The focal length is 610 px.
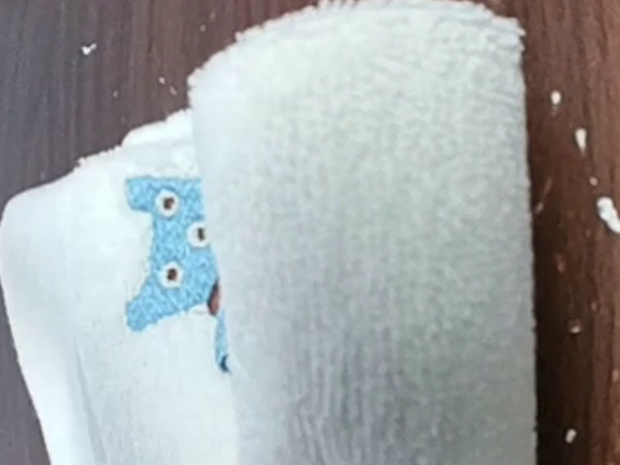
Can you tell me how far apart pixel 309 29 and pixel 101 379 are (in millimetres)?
92

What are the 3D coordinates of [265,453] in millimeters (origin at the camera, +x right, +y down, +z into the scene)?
(-7, 30, 79)

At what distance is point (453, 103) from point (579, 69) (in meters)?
0.03

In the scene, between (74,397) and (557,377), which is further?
(74,397)

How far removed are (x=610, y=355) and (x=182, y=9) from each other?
0.405ft

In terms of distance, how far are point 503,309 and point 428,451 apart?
0.02 m

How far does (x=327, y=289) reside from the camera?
0.246 feet

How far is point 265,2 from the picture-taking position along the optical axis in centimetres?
12.7

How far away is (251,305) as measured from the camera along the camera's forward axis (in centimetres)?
8.1

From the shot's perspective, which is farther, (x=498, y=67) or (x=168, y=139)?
(x=168, y=139)

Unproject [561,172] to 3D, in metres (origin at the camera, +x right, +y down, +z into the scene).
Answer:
(0.039, -0.010, 0.089)

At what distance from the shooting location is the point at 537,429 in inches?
3.46

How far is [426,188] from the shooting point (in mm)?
74

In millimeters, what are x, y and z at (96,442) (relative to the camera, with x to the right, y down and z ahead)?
(-52, 48, 133)

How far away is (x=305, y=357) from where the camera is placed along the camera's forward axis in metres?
0.07

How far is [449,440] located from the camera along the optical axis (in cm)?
7.0

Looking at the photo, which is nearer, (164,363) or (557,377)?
(557,377)

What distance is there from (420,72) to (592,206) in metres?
0.03

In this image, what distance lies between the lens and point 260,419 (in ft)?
0.26

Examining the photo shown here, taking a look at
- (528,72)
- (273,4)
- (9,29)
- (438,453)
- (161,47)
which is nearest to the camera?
(438,453)

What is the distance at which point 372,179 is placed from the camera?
7.5 cm

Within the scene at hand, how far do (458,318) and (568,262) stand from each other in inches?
1.09

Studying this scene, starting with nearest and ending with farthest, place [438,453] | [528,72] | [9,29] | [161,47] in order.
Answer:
[438,453] < [528,72] < [161,47] < [9,29]
